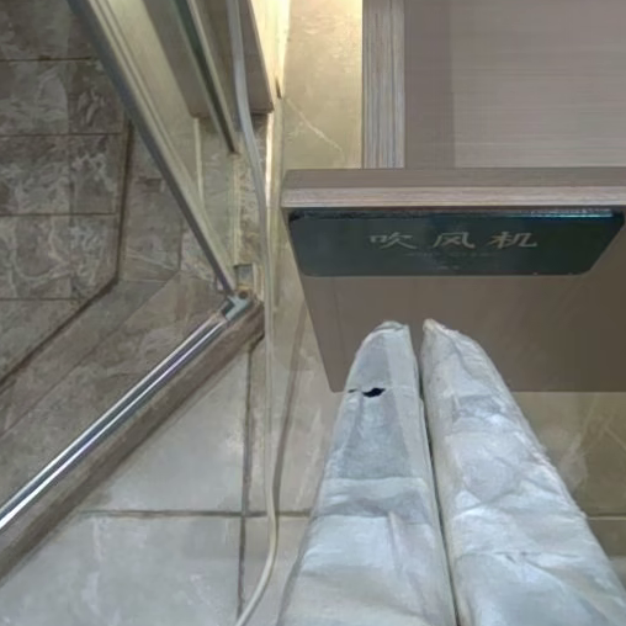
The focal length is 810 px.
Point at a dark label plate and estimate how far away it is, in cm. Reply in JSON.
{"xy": [452, 242], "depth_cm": 26.4}
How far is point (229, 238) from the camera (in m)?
0.655
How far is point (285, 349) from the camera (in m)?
0.668
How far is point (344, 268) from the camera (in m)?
0.277
